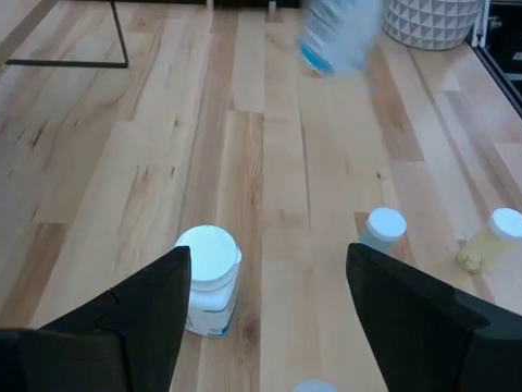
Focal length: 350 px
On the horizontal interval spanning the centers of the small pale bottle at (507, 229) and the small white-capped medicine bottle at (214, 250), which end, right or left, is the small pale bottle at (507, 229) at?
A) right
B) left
A

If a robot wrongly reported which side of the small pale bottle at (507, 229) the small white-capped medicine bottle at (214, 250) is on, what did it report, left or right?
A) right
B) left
A

